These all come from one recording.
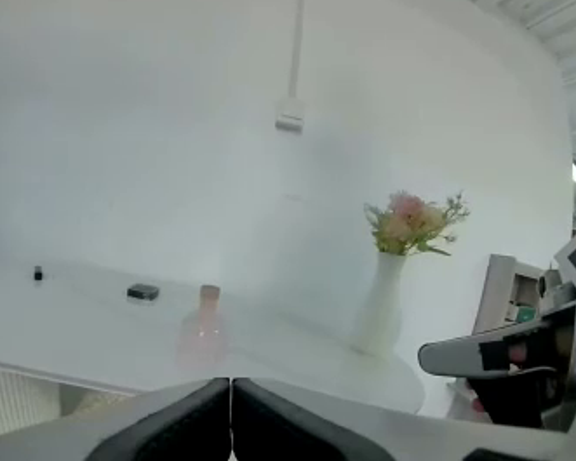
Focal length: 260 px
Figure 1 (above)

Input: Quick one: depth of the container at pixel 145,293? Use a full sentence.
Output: The container at pixel 145,293 has a depth from the camera of 20.4 inches.
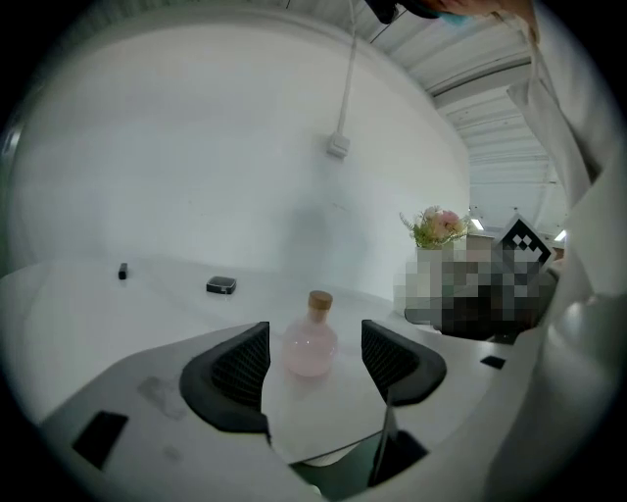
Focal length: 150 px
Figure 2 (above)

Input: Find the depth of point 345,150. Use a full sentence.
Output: The distance between the lens and point 345,150 is 21.7 inches.
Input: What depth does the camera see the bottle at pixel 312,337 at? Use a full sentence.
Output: Seen from the camera, the bottle at pixel 312,337 lies at a depth of 6.6 inches.
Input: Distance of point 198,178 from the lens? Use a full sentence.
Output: Point 198,178 has a depth from the camera of 16.1 inches.
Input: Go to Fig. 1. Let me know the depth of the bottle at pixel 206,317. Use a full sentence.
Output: The camera depth at the bottle at pixel 206,317 is 14.0 inches.
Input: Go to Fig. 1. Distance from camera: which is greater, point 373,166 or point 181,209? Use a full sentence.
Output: Comparing point 181,209 and point 373,166, the more distant object is point 373,166.
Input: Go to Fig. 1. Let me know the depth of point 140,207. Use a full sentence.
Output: The camera depth at point 140,207 is 27.8 inches.
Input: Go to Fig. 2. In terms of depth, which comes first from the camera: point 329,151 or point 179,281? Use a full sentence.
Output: Point 329,151 and point 179,281 differ in depth, and the closer of them is point 179,281.
